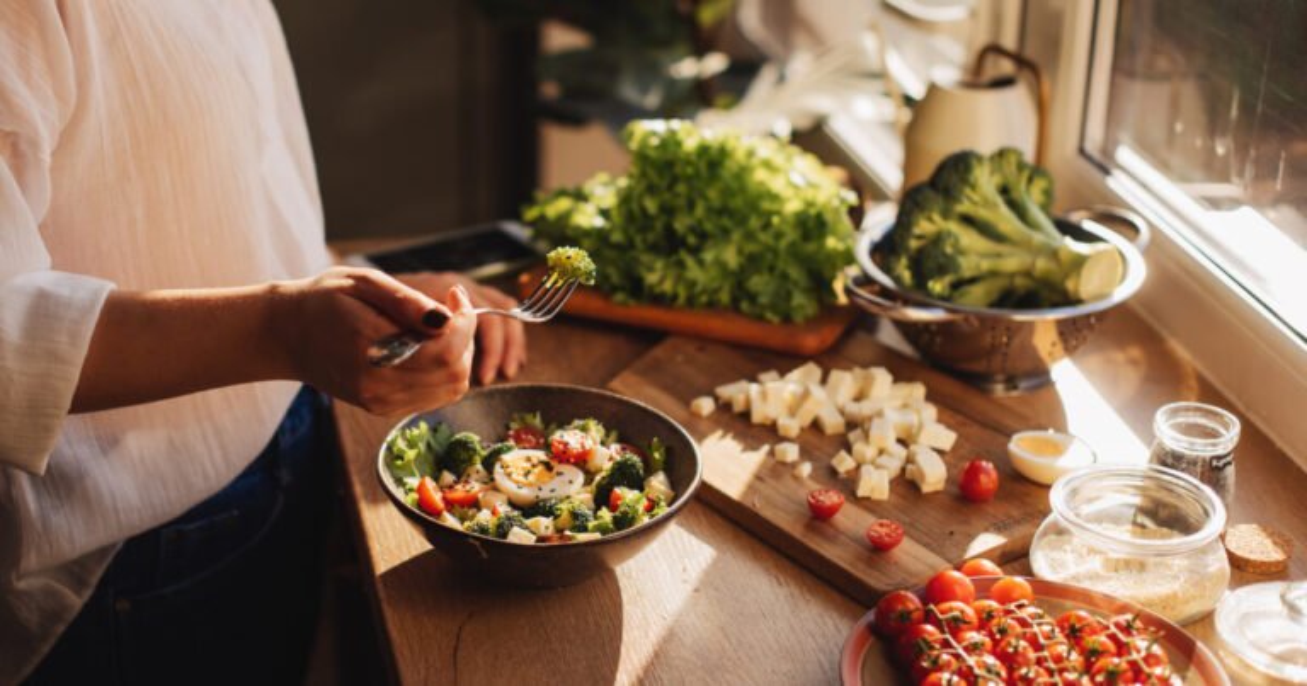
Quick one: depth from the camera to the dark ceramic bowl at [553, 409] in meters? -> Looks like 1.51 m.
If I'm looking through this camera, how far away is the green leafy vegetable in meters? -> Maybe 1.75 m.
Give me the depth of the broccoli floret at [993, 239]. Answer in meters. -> Close to 1.64 m.
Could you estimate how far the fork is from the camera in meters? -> About 1.41 m from the camera.
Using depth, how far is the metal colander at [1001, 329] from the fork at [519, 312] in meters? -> Best guess: 0.39 m.
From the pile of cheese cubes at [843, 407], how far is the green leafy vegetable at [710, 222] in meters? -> About 0.24 m apart.
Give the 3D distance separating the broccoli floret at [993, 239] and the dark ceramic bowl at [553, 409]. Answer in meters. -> Around 0.38 m, point to point.
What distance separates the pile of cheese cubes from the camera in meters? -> 1.59 m from the camera.
